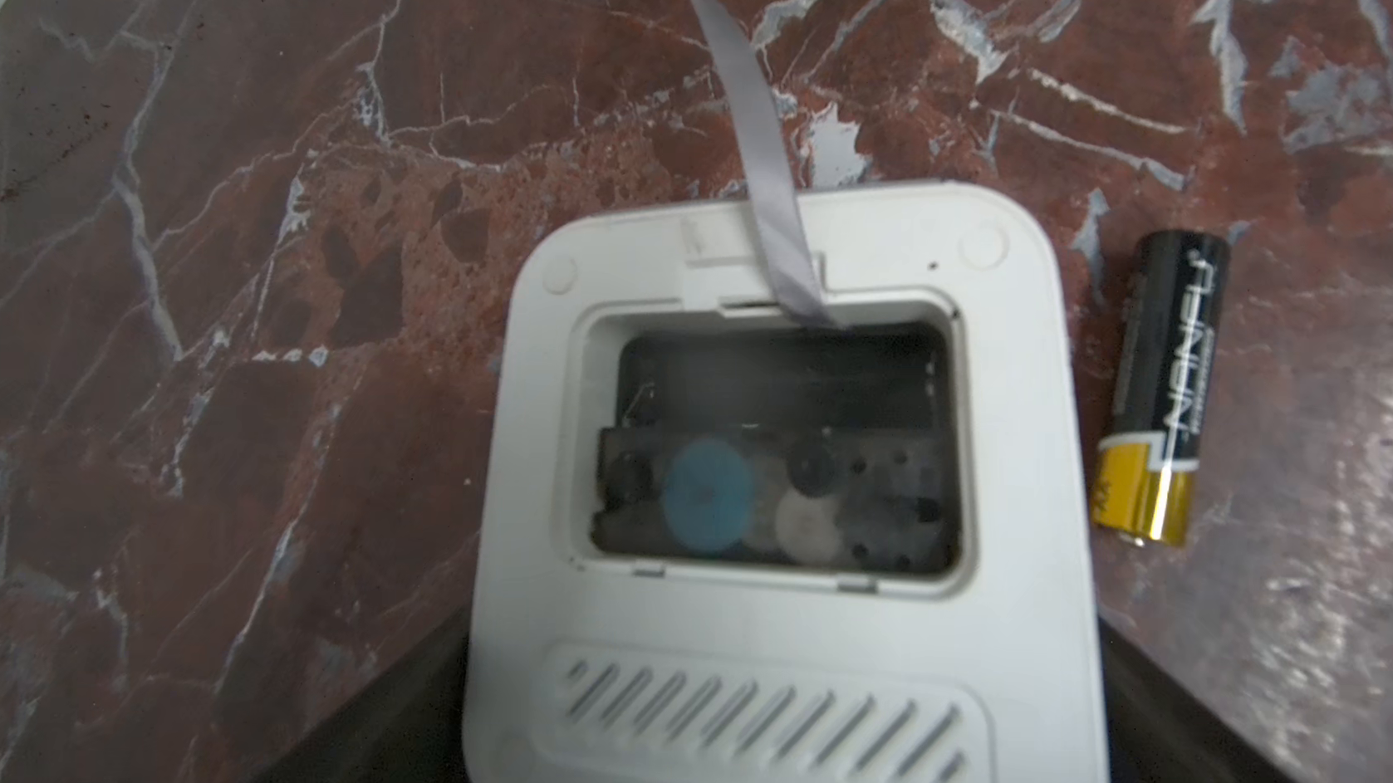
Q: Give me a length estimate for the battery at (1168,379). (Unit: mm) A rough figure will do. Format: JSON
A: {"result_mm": 49}
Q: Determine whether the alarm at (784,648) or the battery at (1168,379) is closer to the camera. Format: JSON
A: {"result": "alarm"}
